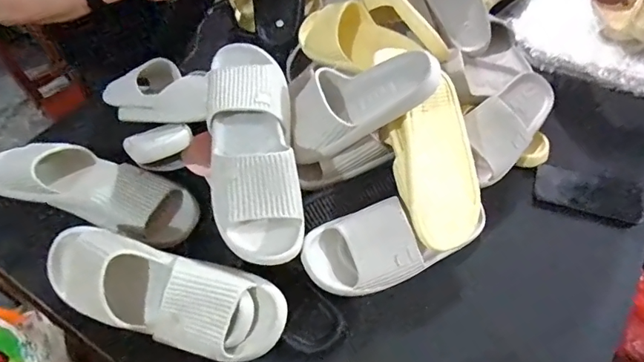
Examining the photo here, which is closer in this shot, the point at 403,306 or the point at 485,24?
the point at 403,306

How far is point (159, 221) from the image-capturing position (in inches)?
27.83

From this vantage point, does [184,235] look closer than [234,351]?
No

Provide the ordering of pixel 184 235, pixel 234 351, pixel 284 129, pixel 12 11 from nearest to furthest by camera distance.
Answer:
pixel 234 351, pixel 284 129, pixel 184 235, pixel 12 11

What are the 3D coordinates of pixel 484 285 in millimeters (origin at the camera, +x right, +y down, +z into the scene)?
(249, 159, 676)

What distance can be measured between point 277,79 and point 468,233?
0.348m

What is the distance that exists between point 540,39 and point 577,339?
26.95 inches

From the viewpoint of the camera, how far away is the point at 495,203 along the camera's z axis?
0.716 m

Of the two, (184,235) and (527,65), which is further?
(527,65)

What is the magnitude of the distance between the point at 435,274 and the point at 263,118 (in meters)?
0.340

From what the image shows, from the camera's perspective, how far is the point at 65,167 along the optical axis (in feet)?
2.376

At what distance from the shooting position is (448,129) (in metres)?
0.625

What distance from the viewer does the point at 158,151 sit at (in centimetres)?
63.0

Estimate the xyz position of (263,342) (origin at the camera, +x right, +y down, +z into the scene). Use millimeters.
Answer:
(-72, 202, 570)

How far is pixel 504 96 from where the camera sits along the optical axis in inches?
28.78

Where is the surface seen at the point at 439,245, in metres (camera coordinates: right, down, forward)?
(0.159, 0.087, 0.602)

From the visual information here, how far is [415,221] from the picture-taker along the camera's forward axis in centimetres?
59.7

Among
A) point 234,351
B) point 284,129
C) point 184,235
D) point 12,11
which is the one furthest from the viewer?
point 12,11

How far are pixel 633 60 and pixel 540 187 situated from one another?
0.378m

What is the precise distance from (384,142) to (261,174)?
7.69 inches

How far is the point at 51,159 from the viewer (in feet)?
2.341

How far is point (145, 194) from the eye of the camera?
712mm

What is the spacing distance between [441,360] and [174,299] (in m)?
0.377
